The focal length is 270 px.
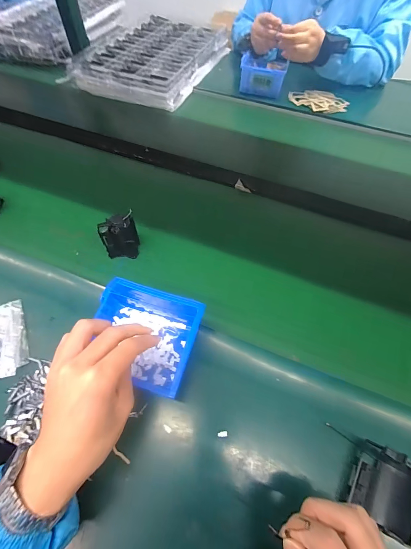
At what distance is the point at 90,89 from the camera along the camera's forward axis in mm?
724

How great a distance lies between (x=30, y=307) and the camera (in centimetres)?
38.1

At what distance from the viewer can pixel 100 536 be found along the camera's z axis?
27.0cm

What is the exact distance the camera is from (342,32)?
26.41 inches

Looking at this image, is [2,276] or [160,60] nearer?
[2,276]

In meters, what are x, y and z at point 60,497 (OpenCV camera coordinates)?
(-0.113, 0.173, 0.206)

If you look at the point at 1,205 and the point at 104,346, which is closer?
the point at 104,346

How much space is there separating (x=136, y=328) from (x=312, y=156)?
99.1cm

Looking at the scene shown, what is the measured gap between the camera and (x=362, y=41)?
0.684m

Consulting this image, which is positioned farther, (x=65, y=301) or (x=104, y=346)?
(x=65, y=301)

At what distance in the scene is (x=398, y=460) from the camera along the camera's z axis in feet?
0.881

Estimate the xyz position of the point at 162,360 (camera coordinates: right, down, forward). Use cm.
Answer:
(-5.5, 11.1, 34.4)

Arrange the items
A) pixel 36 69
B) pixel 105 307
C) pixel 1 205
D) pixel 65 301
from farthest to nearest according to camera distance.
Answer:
pixel 36 69, pixel 1 205, pixel 65 301, pixel 105 307

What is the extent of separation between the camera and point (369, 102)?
811mm

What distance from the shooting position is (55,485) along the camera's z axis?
0.204m

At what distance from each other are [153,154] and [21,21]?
0.730 meters

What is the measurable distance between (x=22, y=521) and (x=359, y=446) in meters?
0.331

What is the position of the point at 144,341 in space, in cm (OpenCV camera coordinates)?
(-6.0, 6.6, 26.1)

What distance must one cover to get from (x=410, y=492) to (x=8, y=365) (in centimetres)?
46.2

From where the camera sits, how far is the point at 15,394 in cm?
32.3

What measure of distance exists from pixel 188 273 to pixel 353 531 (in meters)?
0.366

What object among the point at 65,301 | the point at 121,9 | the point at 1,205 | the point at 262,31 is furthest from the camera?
the point at 121,9

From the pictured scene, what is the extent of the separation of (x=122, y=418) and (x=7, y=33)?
1.077 meters
